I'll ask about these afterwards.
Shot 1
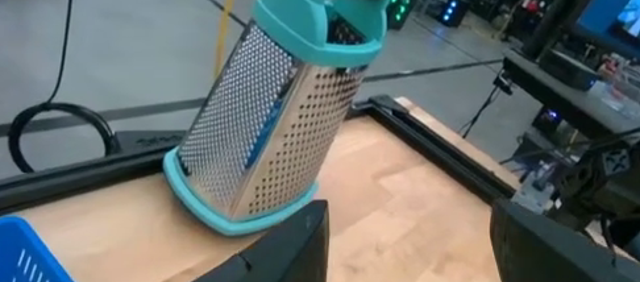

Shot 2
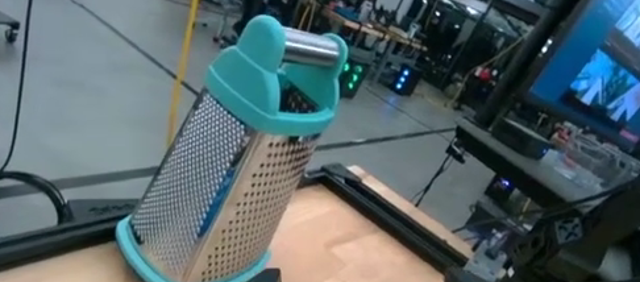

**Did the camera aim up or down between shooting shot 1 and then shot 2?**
Up

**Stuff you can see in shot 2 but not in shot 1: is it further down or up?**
Up

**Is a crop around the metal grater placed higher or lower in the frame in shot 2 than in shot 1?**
Lower

